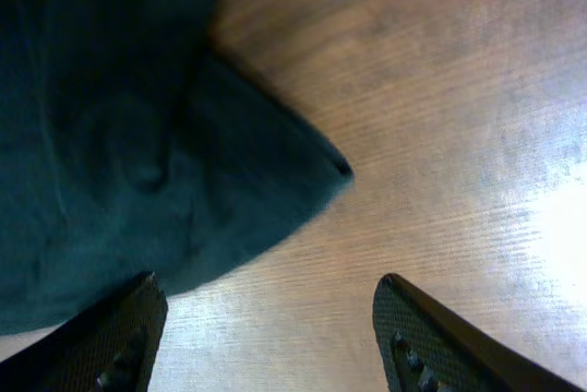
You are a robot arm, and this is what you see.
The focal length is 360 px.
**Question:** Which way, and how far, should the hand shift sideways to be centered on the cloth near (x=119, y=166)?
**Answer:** left by 6.3 cm

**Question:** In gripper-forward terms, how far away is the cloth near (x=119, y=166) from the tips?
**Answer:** around 6.8 cm

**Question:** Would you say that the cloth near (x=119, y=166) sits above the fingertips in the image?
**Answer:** yes

